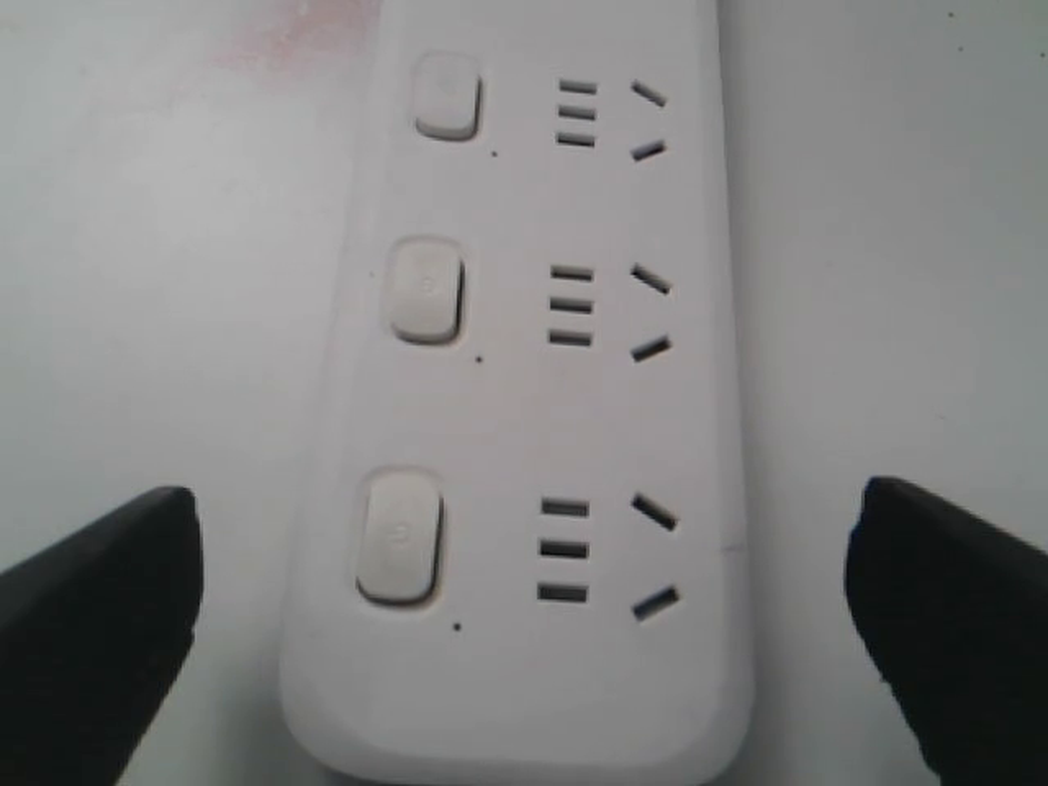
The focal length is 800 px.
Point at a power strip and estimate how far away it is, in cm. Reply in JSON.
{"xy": [518, 609], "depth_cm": 11.7}
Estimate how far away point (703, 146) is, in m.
0.15
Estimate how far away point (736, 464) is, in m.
0.13
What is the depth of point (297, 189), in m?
0.17
